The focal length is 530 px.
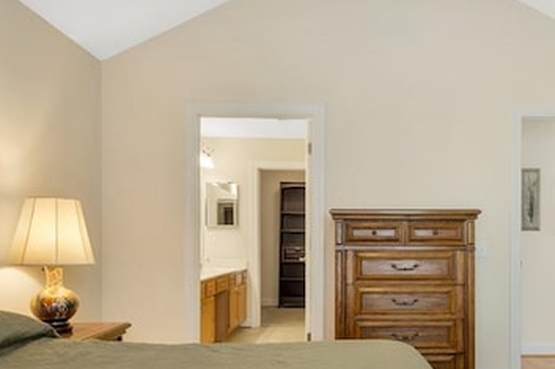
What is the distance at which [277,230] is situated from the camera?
8522mm

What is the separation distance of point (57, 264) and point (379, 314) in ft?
5.98

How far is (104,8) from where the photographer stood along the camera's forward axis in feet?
11.5

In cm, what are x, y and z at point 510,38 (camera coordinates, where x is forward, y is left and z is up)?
(371, -173, 109)

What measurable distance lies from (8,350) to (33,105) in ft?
5.56

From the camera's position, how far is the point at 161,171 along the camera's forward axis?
13.3 feet

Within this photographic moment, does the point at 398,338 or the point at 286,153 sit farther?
the point at 286,153

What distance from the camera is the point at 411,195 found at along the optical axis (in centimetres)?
376

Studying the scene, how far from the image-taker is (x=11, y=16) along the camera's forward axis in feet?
10.1

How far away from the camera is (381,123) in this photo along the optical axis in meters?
3.82

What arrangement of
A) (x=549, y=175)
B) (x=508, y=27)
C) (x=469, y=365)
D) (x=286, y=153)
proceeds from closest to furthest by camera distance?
1. (x=469, y=365)
2. (x=508, y=27)
3. (x=549, y=175)
4. (x=286, y=153)

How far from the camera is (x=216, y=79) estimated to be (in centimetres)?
403

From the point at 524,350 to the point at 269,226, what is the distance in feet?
15.3

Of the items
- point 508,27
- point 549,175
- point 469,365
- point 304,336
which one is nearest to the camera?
point 469,365

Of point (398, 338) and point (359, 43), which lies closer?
point (398, 338)

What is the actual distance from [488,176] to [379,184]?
80cm

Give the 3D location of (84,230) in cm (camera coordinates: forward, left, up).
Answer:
(304, 101, -25)

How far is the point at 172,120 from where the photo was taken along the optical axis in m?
4.07

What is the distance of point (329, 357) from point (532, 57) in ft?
9.89

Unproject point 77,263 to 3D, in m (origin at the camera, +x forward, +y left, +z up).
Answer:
(2.92, 1.00, -0.41)

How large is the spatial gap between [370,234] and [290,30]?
5.52 ft

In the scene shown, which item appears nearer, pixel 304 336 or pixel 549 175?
pixel 549 175

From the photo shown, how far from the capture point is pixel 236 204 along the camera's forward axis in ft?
22.5
